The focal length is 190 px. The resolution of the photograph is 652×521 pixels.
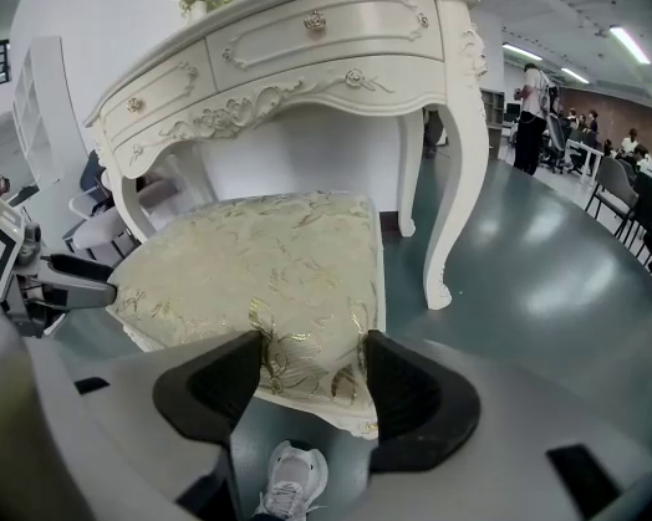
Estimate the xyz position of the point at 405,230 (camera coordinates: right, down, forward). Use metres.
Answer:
(0.351, -0.127, 0.798)

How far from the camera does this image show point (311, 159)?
69.0 cm

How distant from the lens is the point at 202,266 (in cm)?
12.5

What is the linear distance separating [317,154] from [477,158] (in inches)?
22.27

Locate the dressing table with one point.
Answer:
(310, 44)

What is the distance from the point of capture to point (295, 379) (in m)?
0.092

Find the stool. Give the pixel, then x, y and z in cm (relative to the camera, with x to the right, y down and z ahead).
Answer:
[273, 267], at (-3.4, 0.5, 11.9)

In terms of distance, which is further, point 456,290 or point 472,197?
point 456,290

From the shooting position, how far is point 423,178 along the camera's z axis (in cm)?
119.8

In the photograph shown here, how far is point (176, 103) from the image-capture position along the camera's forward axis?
0.749ft

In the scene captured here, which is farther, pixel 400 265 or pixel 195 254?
pixel 400 265

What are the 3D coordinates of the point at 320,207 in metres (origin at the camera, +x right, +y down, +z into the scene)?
(-0.005, -0.048, 0.164)

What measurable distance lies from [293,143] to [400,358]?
2.545 feet

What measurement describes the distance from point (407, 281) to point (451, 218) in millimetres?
335

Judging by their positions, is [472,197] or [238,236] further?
[472,197]

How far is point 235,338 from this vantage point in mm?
78

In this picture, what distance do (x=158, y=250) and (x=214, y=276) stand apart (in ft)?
0.302

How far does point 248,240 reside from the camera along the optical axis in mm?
136

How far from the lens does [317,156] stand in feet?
2.221
